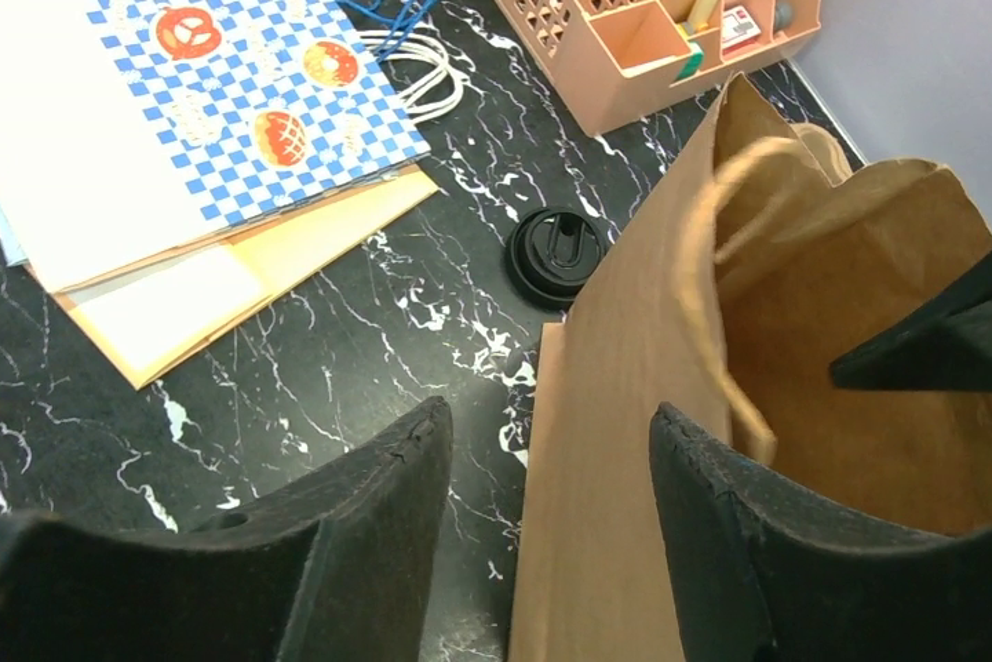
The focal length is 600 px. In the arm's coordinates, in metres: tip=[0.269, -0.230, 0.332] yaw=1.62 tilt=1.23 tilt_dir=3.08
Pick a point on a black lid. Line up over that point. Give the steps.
Black lid: pixel (558, 244)
Going straight down, the gripper lands at: (416, 495)
Error right in the picture ≈ 0.099 m
Error up in the picture ≈ 0.206 m
Picture right, in the arm's axes = (cos(yaw), sin(yaw)) = (cos(1.62), sin(1.62)) = (-0.049, 0.999)
Picture up, in the arm's axes = (-sin(yaw), cos(yaw)) = (-0.999, -0.049)
Move = error right × picture right + error up × picture up = 0.099 × (-0.049, 0.999) + 0.206 × (-0.999, -0.049) = (-0.211, 0.089) m
Goal = tip + move = (0.269, -0.230) + (-0.211, 0.089) = (0.058, -0.141) m
Distance to move = √((-0.211)² + 0.089²) = 0.229 m
Lined up already (within 0.02 m)? 0.229 ≥ 0.02, so no
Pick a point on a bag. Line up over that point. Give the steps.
Bag: pixel (944, 465)
Going straight down, the gripper lands at: (416, 495)
Error right in the picture ≈ 0.213 m
Error up in the picture ≈ 0.002 m
Picture right, in the arm's axes = (cos(yaw), sin(yaw)) = (cos(1.62), sin(1.62)) = (-0.049, 0.999)
Picture up, in the arm's axes = (-sin(yaw), cos(yaw)) = (-0.999, -0.049)
Move = error right × picture right + error up × picture up = 0.213 × (-0.049, 0.999) + 0.002 × (-0.999, -0.049) = (-0.012, 0.213) m
Goal = tip + move = (0.269, -0.230) + (-0.012, 0.213) = (0.257, -0.017) m
Distance to move = √((-0.012)² + 0.213²) = 0.213 m
Lined up already (within 0.02 m)? 0.213 ≥ 0.02, so no
